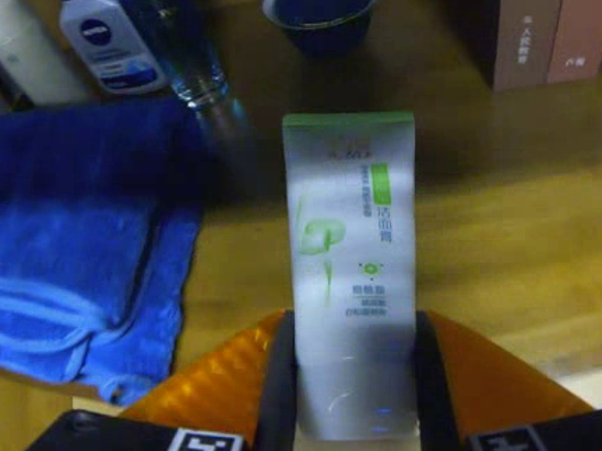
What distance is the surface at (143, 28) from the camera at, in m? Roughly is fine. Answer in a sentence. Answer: The surface at (143, 28) is at a depth of 0.24m.
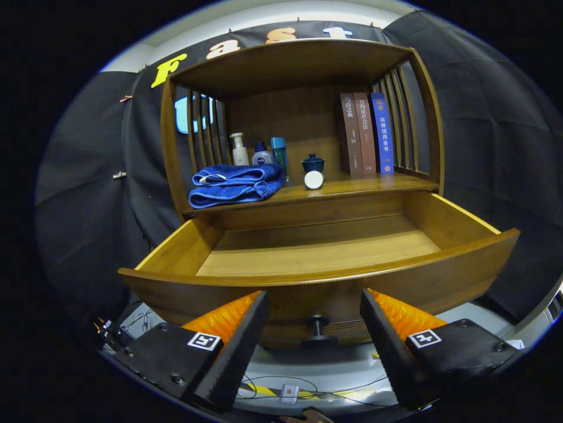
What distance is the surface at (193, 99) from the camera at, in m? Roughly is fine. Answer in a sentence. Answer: The surface at (193, 99) is at a depth of 0.43m.
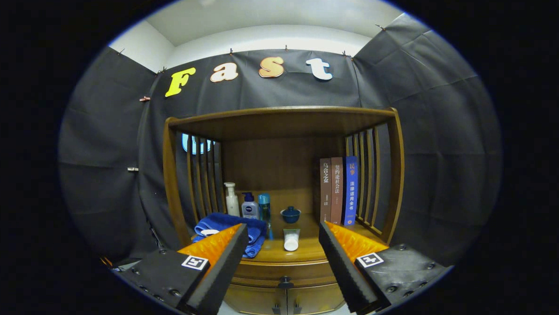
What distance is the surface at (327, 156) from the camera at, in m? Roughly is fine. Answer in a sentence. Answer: The surface at (327, 156) is at a depth of 0.65m.
